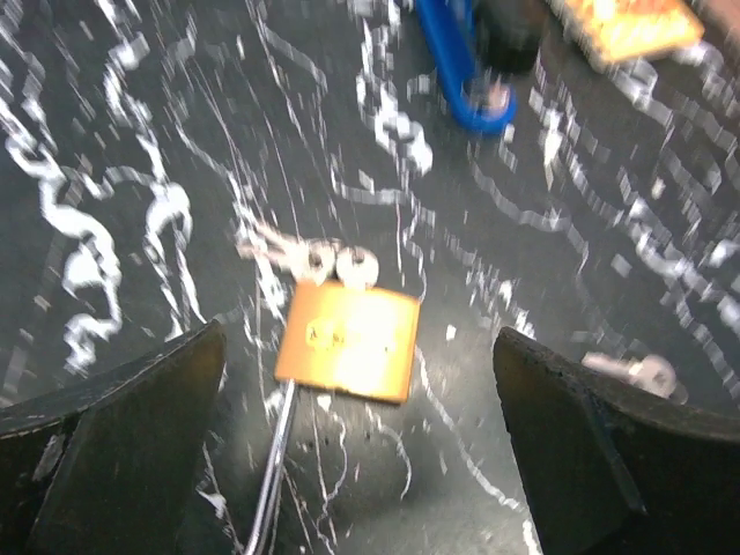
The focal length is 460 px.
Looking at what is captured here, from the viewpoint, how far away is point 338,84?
0.851ft

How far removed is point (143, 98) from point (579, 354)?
0.855 feet

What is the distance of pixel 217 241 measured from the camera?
8.58 inches

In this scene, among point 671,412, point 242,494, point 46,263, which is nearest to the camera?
point 671,412

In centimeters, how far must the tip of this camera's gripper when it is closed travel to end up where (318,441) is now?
6.6

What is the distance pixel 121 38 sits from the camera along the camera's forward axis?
0.839ft

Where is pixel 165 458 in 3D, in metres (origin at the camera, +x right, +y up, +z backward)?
(-0.046, -0.042, -0.107)

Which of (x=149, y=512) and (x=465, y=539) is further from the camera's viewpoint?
(x=465, y=539)

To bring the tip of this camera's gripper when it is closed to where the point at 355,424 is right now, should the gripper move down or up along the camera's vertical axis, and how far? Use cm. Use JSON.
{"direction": "down", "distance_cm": 4.3}

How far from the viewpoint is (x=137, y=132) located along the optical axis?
23.5 centimetres

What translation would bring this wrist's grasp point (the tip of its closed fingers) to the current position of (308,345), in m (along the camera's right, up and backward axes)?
(-0.020, -0.008, -0.040)

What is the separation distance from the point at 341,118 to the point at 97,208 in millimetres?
133

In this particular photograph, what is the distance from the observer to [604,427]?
8.0cm

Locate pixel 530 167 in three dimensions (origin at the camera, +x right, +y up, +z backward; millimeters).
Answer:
(94, 63, -252)

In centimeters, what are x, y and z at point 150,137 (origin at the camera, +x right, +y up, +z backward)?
(-11.0, 7.5, -23.5)

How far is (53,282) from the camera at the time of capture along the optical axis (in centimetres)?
20.3

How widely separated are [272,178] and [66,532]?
0.608ft

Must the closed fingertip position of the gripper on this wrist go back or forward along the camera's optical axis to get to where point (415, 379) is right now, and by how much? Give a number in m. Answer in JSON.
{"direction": "forward", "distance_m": 0.055}

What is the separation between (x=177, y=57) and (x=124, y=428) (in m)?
0.235

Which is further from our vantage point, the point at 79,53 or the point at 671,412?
the point at 79,53

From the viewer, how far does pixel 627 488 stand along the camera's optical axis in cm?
7.3

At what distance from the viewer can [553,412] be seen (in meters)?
0.102

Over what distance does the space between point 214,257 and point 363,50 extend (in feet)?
0.512

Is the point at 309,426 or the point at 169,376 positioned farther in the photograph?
the point at 309,426

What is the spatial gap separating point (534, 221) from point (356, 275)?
0.338ft

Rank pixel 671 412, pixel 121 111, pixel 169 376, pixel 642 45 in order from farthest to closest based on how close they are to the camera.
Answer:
1. pixel 642 45
2. pixel 121 111
3. pixel 169 376
4. pixel 671 412

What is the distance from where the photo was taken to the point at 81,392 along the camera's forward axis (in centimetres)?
9.0
